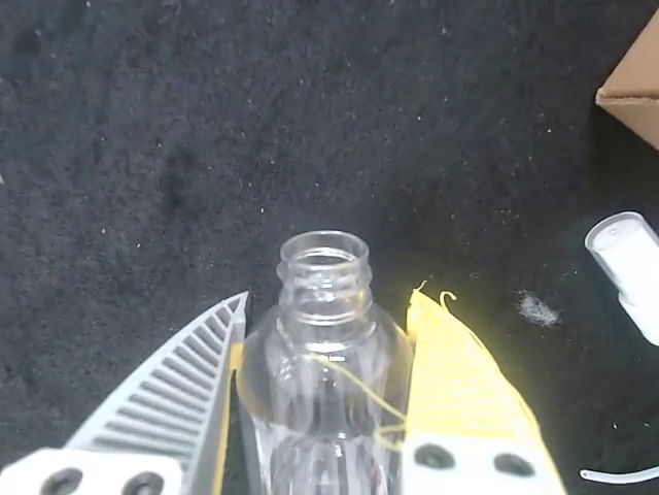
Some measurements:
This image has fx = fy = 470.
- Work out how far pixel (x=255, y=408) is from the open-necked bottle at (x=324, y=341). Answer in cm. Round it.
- My estimate is 2 centimeters.
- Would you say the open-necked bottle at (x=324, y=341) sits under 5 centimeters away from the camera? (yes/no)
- No
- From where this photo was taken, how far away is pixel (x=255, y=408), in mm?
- 109 millimeters.
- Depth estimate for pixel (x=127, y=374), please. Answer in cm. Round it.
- About 16 centimeters from the camera.
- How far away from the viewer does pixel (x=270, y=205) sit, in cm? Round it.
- About 15 centimeters.
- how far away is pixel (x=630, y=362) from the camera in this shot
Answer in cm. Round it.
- It's about 17 centimeters away.
